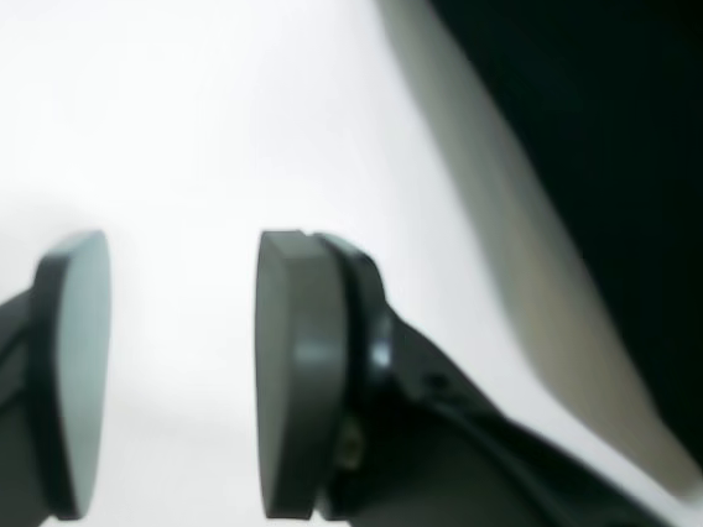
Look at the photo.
range to pixel [644, 25] = 20.9 centimetres
pixel [11, 152] distance from viewpoint = 21.4 centimetres
pixel [52, 142] range from camera = 21.4 centimetres
depth reading for pixel [189, 431] = 20.7 centimetres
pixel [187, 454] camera distance = 20.7 centimetres
